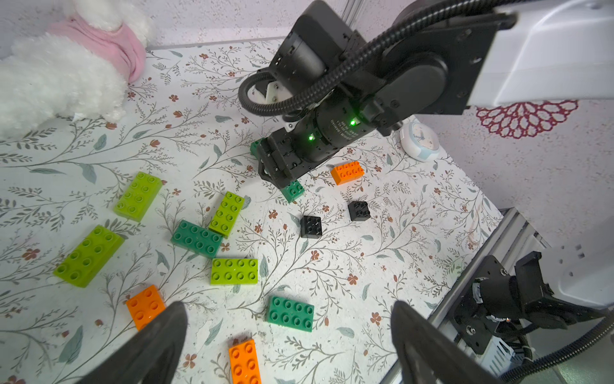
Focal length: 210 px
When packing items in order from the camera's right side to its left side, would the gripper be packed after the lime green brick seen at 131,208?
1: yes 2: no
2
From the camera's view, to which side is the gripper displaced from the lime green brick seen at 131,208, left or right?
1: left 2: right
2
